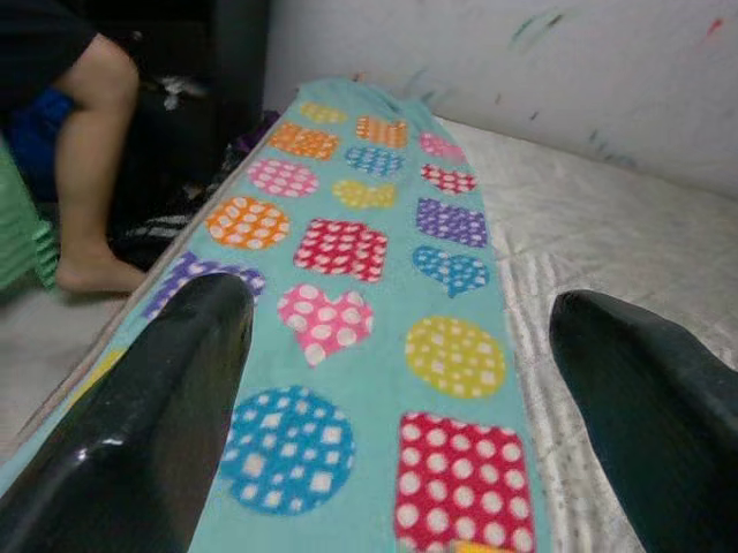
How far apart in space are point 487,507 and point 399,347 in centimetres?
20.8

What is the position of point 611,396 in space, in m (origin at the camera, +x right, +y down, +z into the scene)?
(0.040, 0.020, 0.079)

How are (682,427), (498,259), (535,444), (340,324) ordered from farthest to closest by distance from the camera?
(498,259)
(340,324)
(535,444)
(682,427)

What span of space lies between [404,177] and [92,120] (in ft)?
2.02

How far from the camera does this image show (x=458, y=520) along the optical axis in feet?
1.42

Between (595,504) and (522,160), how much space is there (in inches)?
37.50

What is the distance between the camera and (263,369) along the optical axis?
1.696ft

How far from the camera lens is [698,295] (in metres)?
0.88

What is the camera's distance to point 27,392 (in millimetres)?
863

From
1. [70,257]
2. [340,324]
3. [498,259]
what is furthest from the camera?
[70,257]

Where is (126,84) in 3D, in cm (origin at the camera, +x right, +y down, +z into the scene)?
(-48.0, -37.1, 90.3)

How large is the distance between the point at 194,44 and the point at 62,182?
0.40 meters

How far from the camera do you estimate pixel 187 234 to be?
665mm

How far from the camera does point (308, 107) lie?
1.13 metres

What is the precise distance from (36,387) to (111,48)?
2.138ft

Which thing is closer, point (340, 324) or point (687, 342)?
point (687, 342)

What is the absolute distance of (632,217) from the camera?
111.8 cm

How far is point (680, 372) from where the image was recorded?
66 mm

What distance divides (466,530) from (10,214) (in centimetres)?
96.2

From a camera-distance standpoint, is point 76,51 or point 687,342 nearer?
point 687,342

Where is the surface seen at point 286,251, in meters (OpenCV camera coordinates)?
(-0.129, -0.036, 0.690)

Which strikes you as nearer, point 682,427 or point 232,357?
point 682,427

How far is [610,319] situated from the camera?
8.3 cm
